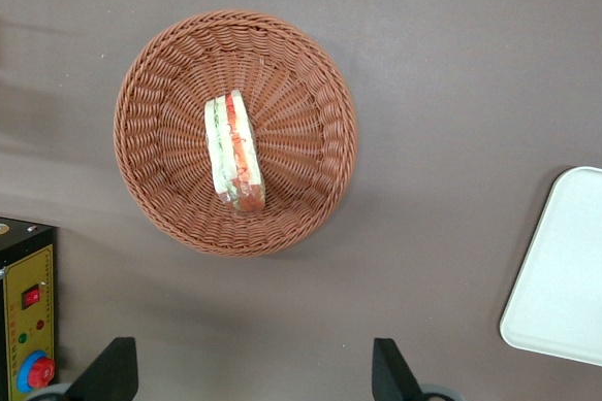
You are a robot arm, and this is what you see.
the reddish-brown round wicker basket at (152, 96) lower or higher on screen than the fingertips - higher
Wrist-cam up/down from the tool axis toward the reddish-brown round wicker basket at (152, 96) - up
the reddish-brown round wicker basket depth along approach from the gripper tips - 36.5 cm
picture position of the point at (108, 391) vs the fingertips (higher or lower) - lower
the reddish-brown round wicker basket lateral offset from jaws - left 15.5 cm
